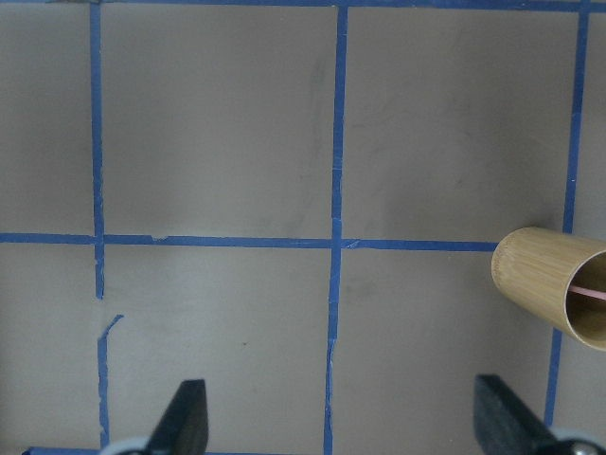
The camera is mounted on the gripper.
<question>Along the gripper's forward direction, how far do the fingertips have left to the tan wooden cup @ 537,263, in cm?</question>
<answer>around 21.3 centimeters</answer>
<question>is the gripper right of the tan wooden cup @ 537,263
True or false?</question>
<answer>false</answer>
